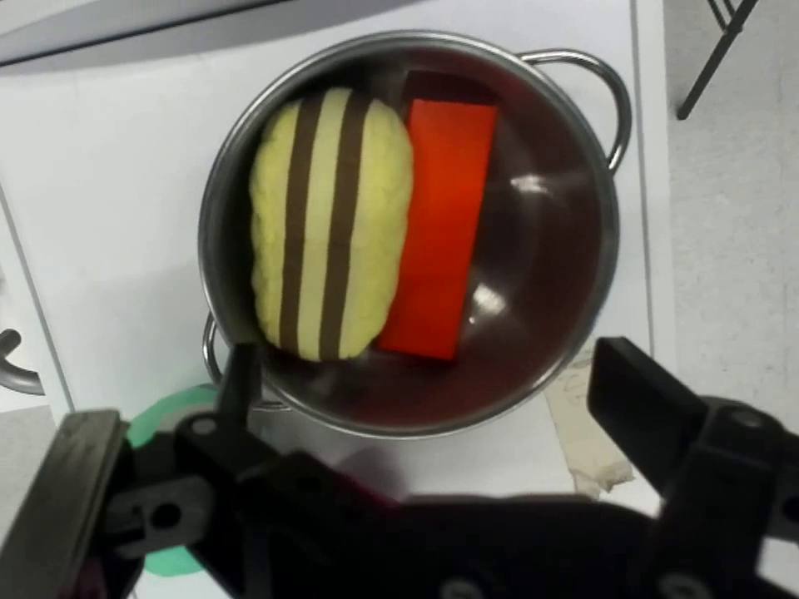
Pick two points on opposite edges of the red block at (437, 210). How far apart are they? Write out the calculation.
Real span ~ 9.0 cm
Edge pixels: (415, 356), (455, 101)
Span in the image = sqrt((455 - 415)**2 + (356 - 101)**2) = 258 px
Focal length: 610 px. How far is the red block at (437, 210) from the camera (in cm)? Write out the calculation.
Distance from the camera = focal length * real span / span in the image = 610 * 9.0 / 258 = 21.3 cm
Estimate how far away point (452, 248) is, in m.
0.22
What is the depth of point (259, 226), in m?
0.20
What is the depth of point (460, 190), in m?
0.21
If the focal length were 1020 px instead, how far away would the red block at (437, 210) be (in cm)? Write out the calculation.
Distance from the camera = focal length * real span / span in the image = 1020 * 9.0 / 258 = 35.6 cm
